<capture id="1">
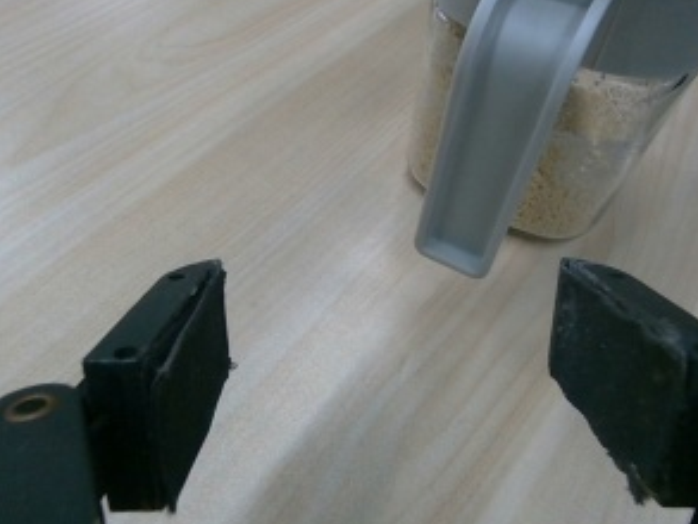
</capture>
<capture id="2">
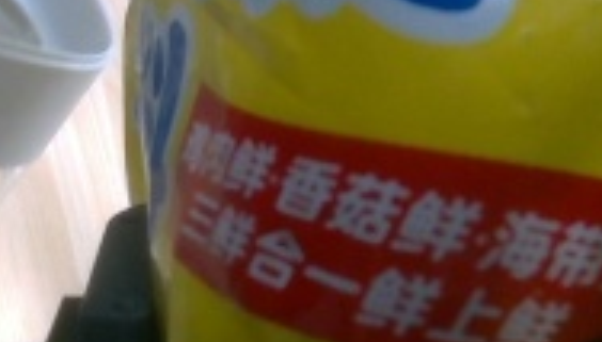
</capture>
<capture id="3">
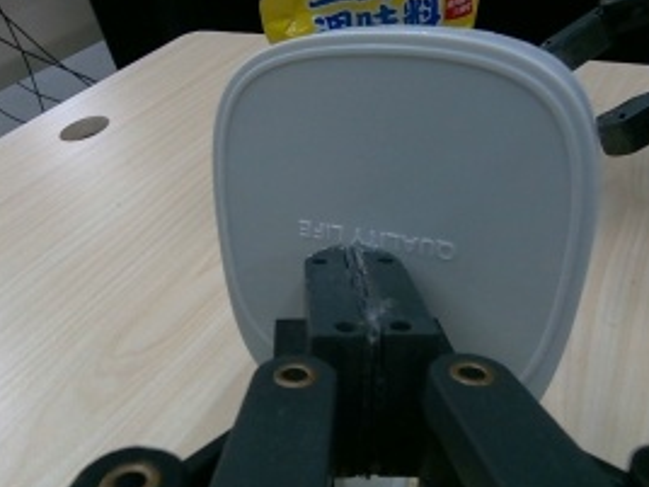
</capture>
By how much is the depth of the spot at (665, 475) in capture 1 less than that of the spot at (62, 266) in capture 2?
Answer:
18.4 centimeters
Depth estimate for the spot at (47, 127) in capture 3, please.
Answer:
about 51.4 centimeters
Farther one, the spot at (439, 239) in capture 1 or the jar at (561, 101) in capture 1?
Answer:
the spot at (439, 239) in capture 1
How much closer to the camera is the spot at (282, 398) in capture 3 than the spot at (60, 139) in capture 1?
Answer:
13.5 centimeters
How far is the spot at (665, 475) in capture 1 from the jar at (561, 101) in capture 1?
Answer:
about 7.1 centimeters
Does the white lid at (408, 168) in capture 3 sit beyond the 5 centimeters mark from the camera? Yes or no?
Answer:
yes
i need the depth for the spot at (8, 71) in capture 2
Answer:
about 14.0 centimeters
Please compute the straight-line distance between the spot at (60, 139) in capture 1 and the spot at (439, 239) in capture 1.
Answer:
about 15.6 centimeters
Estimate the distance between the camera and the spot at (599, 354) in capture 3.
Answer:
about 24.8 centimeters
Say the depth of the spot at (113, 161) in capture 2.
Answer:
about 32.1 centimeters
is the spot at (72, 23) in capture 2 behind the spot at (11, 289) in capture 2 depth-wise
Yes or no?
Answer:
no
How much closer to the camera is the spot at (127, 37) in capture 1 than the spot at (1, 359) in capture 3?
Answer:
4.3 centimeters
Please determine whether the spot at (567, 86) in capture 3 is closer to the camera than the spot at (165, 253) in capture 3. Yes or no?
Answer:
yes
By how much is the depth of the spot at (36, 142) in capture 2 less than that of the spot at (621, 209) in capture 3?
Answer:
15.7 centimeters
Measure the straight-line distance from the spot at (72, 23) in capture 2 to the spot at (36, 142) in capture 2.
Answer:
about 3.1 centimeters
